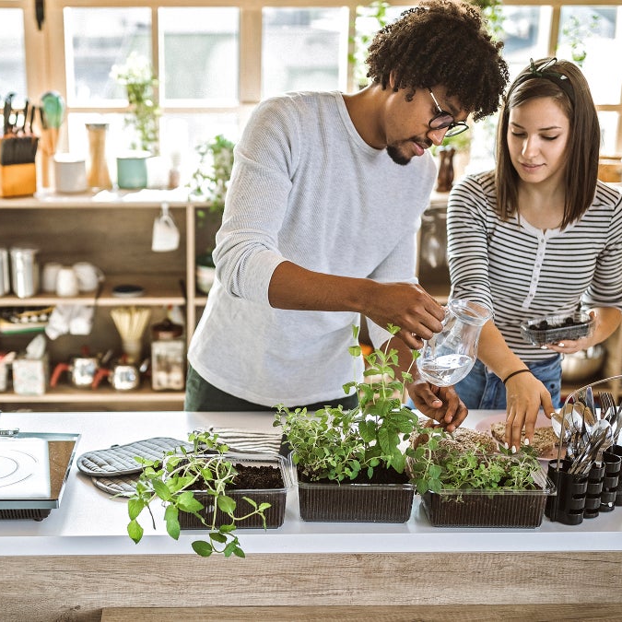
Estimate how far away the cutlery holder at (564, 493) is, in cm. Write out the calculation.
Edges: (568, 461), (564, 524)
Real size ≈ 10.0 cm
Apparent size = √((568 - 564)² + (524 - 461)²) = 63 px
Focal length ≈ 920 px
Distance = focal length · real size / apparent size = 920 · 10.0 / 63 = 146.0 cm
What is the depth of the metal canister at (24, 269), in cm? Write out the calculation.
Edges: (23, 246), (24, 298)
Real size ≈ 18.5 cm
Apparent size = √((24 - 23)² + (298 - 246)²) = 52 px
Distance = focal length · real size / apparent size = 920 · 18.5 / 52 = 327.3 cm
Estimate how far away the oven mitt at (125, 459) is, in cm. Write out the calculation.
Edges: (76, 467), (188, 445)
Real size ≈ 20.5 cm
Apparent size = √((188 - 76)² + (467 - 445)²) = 114 px
Distance = focal length · real size / apparent size = 920 · 20.5 / 114 = 165.4 cm
